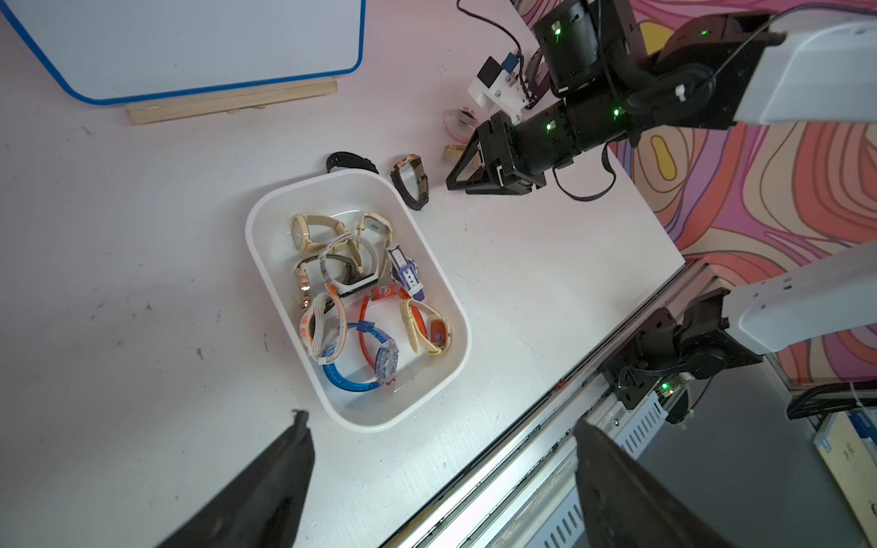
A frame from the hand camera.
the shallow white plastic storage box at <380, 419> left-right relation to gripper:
left
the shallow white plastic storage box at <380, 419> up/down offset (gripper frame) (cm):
15.6 down
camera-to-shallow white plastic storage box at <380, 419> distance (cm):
28.4
